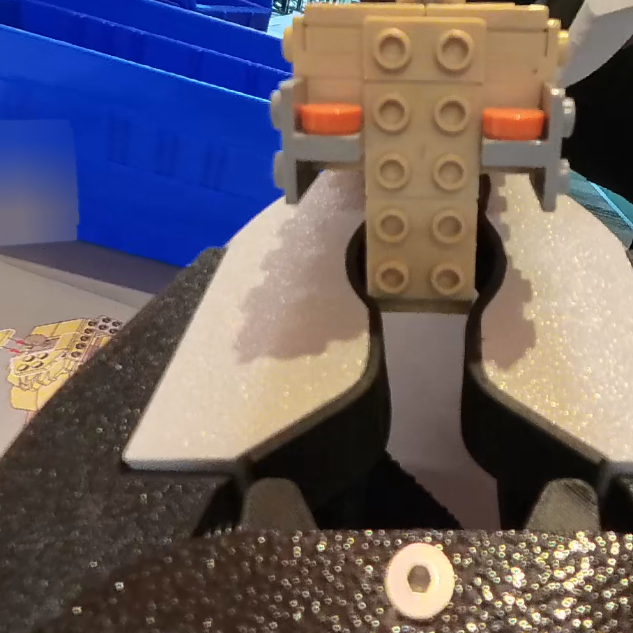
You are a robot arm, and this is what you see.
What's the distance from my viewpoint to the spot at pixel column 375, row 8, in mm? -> 66 mm
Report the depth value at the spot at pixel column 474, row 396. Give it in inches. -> 2.9 in
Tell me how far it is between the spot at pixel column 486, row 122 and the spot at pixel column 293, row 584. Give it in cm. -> 5.4 cm
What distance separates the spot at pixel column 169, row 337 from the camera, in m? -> 0.085 m
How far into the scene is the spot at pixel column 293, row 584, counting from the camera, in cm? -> 5.6 cm
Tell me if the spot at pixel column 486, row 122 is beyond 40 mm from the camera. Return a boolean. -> true
